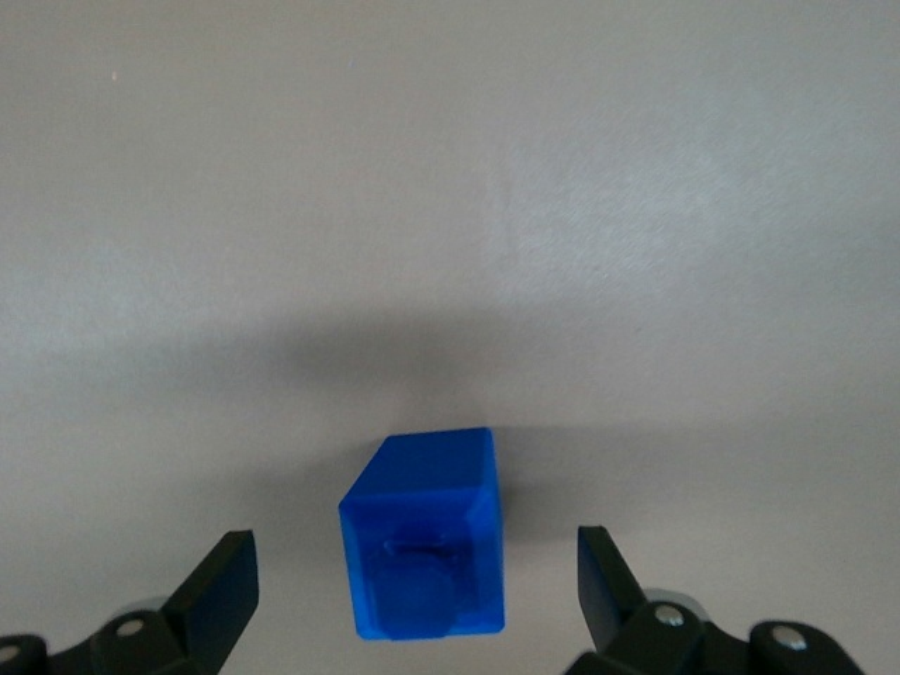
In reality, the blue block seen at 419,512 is 48 mm wide.
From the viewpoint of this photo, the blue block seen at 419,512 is 161 mm away.
